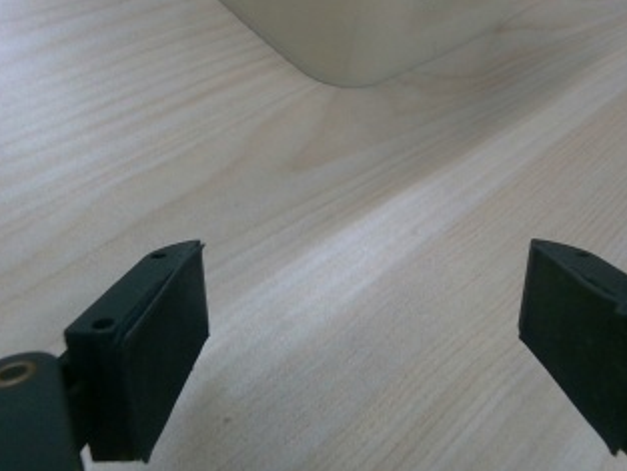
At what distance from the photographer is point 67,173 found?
152 mm

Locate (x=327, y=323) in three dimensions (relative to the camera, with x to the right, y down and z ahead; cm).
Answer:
(0.4, 2.7, 13.4)

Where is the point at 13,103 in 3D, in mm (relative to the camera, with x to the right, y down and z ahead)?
(-112, -49, 166)

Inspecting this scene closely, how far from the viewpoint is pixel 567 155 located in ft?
0.62

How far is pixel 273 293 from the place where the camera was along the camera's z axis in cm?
13.7

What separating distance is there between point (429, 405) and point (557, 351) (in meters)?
0.05

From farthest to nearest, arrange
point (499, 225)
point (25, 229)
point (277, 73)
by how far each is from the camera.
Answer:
point (277, 73) > point (499, 225) > point (25, 229)

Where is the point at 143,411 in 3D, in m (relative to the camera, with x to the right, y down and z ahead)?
(-0.027, 0.028, 0.070)

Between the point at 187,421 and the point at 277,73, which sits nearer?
the point at 187,421

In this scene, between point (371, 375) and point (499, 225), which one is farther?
point (499, 225)

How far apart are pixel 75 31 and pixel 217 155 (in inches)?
3.69

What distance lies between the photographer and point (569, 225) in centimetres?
16.7

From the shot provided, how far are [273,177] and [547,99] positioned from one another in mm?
146

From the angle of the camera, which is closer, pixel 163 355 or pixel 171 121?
pixel 163 355

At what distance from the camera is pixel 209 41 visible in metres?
0.20

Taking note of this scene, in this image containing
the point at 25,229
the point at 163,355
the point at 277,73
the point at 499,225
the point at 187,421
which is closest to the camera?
the point at 163,355

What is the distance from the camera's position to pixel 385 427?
0.12 meters

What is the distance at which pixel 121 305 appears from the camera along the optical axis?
71 millimetres

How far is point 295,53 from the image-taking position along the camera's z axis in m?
0.19

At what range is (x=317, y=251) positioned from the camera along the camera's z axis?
14.7 centimetres

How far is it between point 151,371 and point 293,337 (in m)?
0.06

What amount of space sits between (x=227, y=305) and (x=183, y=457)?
0.04 m

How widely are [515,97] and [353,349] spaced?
0.15 meters
